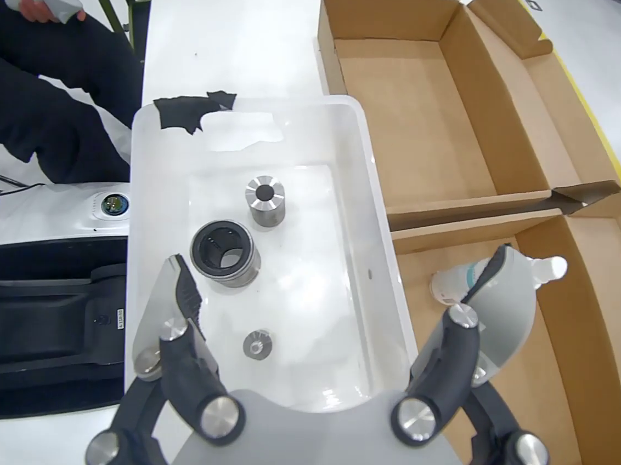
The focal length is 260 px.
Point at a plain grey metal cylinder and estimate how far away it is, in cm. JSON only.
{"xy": [264, 193], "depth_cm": 25.4}
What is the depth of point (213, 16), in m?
0.377
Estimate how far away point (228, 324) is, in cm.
26.3
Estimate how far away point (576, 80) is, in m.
1.352
